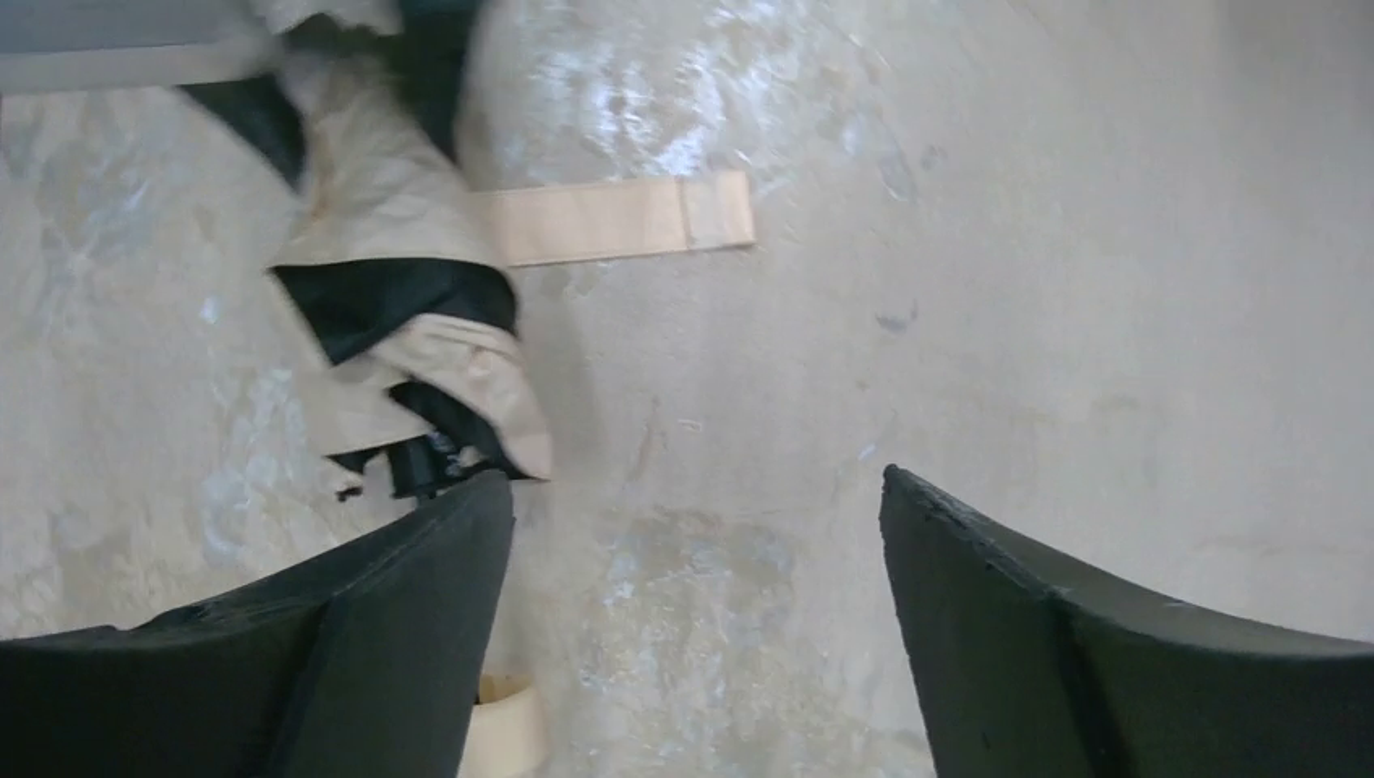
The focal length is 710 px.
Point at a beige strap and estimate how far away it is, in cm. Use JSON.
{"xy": [637, 218], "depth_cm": 27.8}
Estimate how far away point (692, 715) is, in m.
0.282
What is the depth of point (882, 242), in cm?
29.4
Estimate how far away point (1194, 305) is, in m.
0.317
